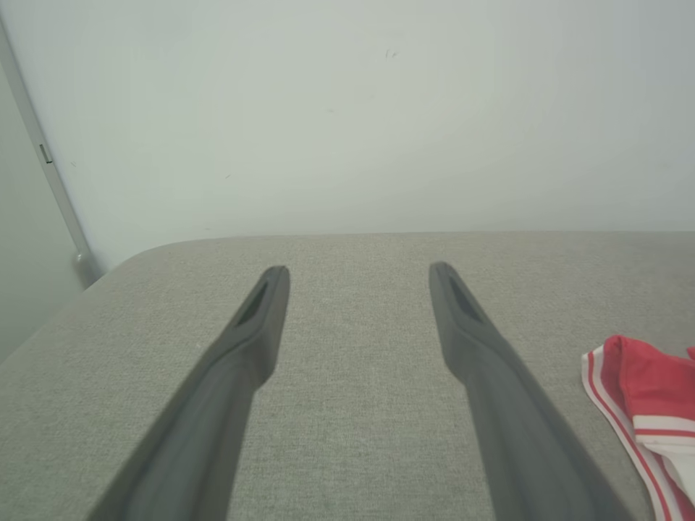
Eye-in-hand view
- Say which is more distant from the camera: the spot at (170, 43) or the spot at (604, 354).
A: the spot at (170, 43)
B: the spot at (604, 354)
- A
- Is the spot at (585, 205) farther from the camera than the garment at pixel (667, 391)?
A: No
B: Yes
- B
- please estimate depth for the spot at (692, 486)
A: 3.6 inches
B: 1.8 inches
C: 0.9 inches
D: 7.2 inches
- D
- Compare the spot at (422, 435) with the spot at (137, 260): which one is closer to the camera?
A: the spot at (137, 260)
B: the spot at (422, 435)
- B
